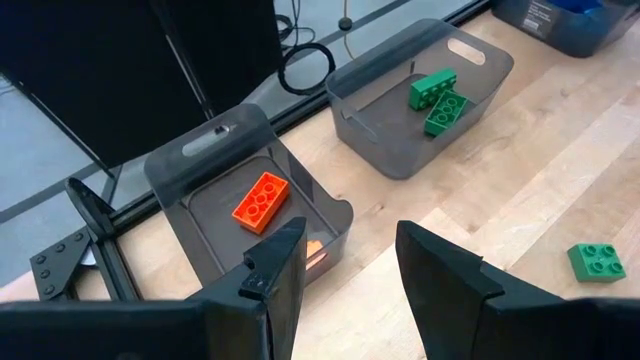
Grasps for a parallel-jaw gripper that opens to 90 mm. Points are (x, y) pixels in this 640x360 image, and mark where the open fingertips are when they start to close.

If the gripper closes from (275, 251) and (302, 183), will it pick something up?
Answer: No

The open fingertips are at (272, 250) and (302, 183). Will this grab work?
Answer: No

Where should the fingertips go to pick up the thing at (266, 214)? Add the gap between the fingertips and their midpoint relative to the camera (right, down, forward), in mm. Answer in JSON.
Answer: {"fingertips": [[237, 199], [294, 219]], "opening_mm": 76, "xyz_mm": [-67, 30, 376]}

